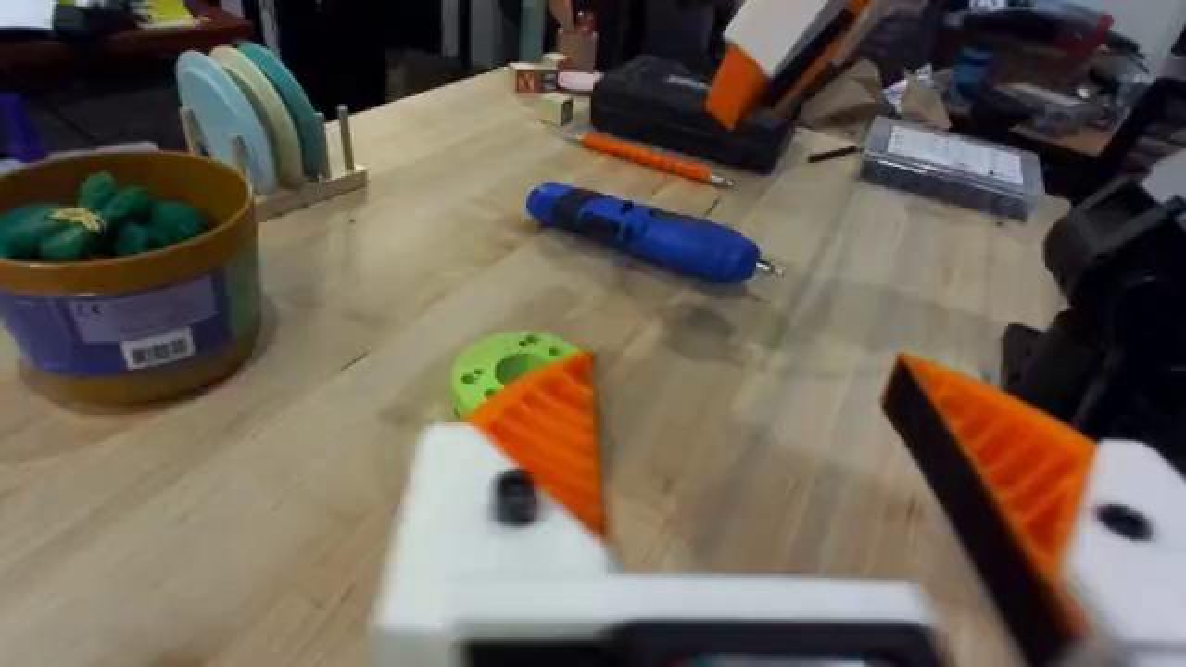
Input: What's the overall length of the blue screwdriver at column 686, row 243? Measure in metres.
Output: About 0.231 m
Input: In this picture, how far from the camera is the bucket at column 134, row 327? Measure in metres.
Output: About 0.339 m
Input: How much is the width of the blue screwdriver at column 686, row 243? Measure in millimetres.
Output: About 44 mm
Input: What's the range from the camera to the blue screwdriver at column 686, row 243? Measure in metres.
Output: About 0.541 m
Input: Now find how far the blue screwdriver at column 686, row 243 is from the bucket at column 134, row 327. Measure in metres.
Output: About 0.375 m
